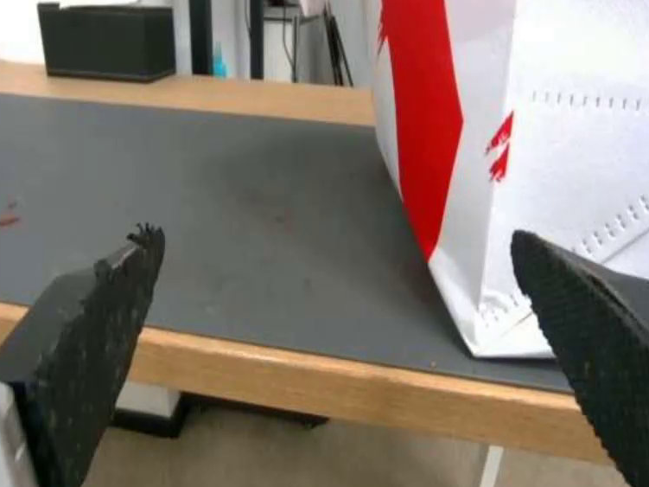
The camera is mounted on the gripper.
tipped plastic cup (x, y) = no tipped plastic cup in view
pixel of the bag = (581, 104)
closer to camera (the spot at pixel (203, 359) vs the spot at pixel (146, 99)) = the spot at pixel (203, 359)
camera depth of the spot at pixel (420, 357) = 24.2 centimeters
